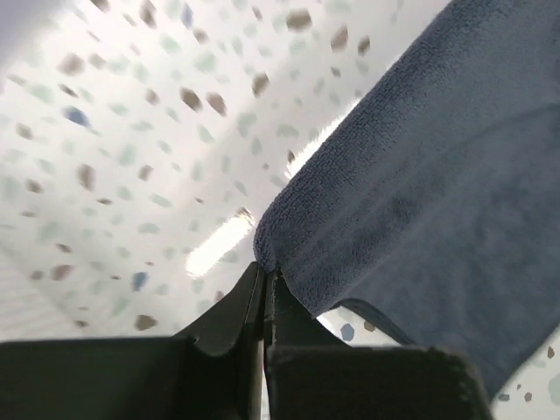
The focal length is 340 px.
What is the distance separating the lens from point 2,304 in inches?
12.18

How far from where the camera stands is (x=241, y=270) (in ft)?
0.98

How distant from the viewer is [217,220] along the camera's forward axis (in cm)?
29.8

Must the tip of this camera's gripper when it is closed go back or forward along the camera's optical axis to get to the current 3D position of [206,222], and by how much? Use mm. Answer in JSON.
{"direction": "forward", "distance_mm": 150}

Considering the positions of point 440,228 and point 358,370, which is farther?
point 440,228

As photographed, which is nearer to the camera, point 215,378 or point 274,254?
point 215,378

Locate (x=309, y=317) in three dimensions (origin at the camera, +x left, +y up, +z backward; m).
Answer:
(-0.006, -0.026, -0.086)

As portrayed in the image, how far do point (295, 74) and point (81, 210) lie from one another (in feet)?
0.73

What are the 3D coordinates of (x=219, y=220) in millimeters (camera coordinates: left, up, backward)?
(58, -7, -298)

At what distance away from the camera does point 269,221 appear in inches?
5.22

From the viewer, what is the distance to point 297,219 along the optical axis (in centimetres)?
13.8

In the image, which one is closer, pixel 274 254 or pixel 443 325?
pixel 274 254

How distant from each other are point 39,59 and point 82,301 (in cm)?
21.6

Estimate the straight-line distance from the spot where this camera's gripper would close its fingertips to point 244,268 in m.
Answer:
0.16

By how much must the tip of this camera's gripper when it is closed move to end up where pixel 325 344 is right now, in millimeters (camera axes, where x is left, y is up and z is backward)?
(-12, 12, 115)

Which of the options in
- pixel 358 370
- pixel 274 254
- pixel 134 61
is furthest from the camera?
pixel 134 61

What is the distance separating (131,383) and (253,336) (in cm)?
5.2

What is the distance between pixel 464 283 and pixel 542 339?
0.278ft

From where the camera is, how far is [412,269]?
27.7 centimetres

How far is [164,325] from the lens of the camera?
305 millimetres

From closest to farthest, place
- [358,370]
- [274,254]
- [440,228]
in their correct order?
[358,370] → [274,254] → [440,228]

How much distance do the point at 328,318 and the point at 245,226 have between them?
10.9 cm

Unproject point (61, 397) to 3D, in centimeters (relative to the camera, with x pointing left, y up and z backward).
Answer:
(2.0, -1.6, -3.0)

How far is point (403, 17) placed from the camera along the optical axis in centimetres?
28.1

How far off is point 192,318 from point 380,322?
0.543 ft

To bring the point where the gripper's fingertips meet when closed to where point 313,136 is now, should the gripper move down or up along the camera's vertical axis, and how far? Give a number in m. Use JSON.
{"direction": "up", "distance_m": 0.090}

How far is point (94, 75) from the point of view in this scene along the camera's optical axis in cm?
29.3
